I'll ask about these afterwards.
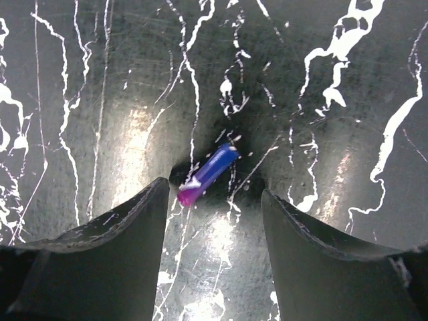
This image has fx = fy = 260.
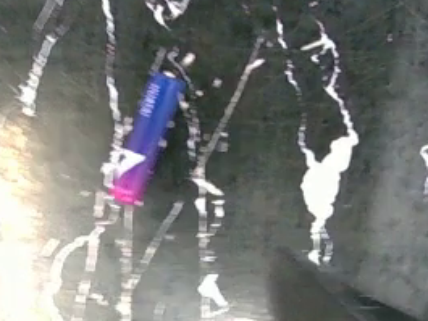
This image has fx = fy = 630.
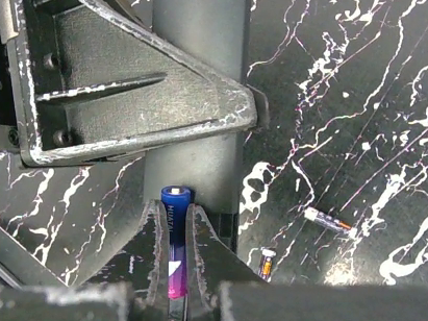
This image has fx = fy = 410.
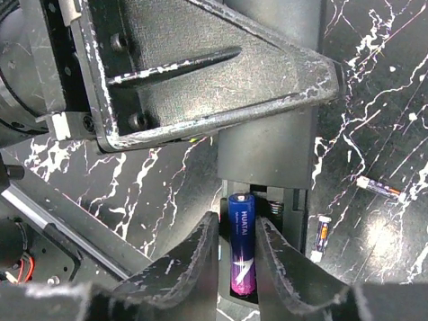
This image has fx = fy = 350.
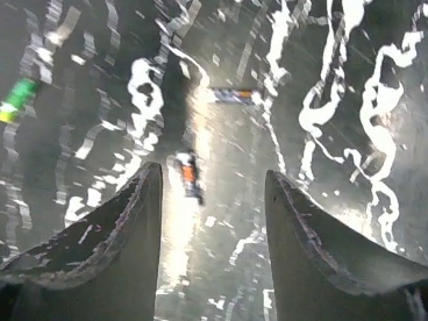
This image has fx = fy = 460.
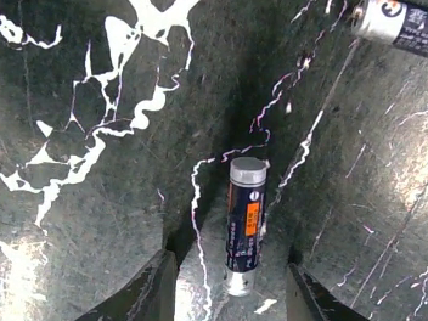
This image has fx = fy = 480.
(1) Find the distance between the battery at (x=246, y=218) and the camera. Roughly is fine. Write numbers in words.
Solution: one hundred thirty millimetres
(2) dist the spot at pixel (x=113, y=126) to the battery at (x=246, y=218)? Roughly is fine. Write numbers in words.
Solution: forty-four millimetres
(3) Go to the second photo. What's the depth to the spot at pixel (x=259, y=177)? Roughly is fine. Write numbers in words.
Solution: two hundred nine millimetres
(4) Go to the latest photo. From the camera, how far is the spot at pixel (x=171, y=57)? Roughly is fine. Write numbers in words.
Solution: one hundred twenty-four millimetres
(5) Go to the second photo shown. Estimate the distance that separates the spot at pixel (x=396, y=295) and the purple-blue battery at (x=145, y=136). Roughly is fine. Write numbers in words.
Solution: ninety-seven millimetres
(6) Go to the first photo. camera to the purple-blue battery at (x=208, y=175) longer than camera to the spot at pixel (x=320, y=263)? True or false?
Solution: true
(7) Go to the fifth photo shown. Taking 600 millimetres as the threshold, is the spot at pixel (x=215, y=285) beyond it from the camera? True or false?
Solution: false
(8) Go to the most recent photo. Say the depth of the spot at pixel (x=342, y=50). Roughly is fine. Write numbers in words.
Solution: one hundred nineteen millimetres
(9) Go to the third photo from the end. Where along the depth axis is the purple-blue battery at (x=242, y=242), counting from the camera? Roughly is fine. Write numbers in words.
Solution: one hundred thirty-six millimetres
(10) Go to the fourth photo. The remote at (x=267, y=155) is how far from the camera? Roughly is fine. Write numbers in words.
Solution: one hundred thirty-two millimetres
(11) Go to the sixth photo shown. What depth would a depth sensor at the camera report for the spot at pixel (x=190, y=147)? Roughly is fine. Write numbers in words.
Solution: one hundred thirty-three millimetres
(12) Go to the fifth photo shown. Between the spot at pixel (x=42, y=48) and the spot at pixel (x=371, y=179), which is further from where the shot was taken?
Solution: the spot at pixel (x=42, y=48)
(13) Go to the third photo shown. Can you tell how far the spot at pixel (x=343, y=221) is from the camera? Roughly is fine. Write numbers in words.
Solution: three hundred forty-three millimetres
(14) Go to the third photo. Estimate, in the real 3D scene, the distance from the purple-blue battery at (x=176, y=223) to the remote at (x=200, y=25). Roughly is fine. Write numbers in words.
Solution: seventy-three millimetres
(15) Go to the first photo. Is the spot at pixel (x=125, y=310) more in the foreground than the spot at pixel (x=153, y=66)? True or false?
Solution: true
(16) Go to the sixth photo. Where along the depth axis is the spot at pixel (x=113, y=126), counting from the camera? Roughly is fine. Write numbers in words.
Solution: one hundred thirty-three millimetres
